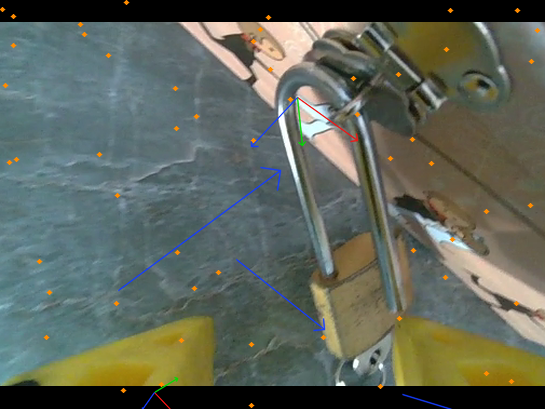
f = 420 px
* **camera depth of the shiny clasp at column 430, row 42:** 5.2 cm
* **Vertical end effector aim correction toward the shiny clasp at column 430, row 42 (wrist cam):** up
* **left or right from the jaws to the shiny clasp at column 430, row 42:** right
